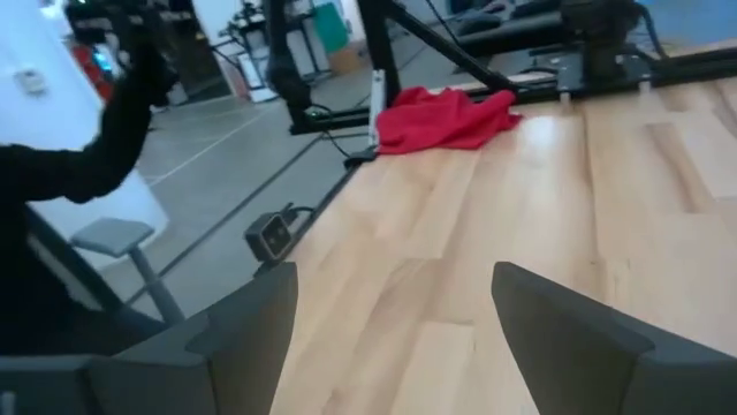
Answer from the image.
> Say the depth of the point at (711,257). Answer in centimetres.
28.9 cm.
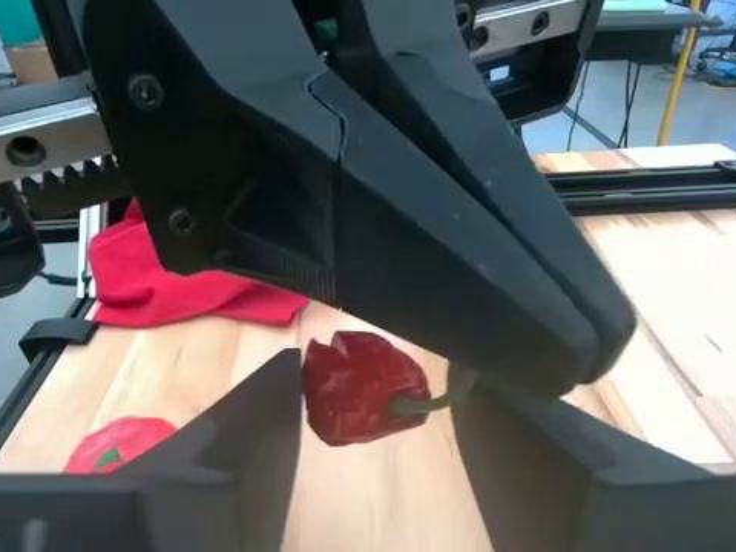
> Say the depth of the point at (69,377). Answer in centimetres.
37.2 cm.
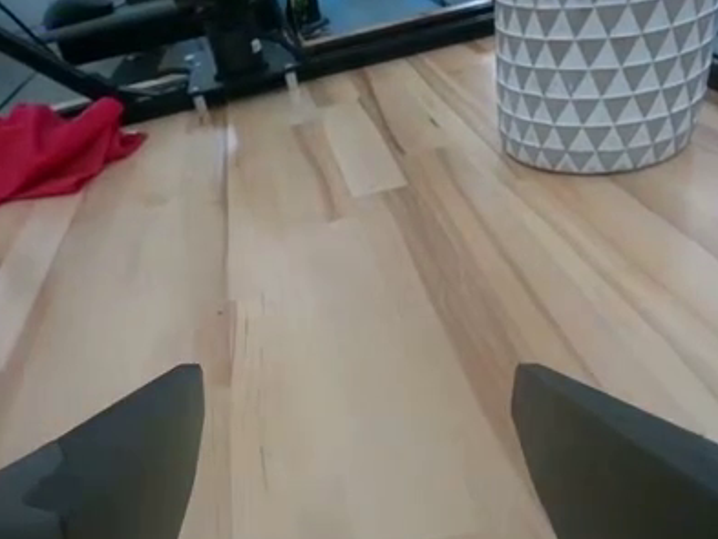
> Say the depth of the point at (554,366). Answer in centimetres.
27.2 cm.
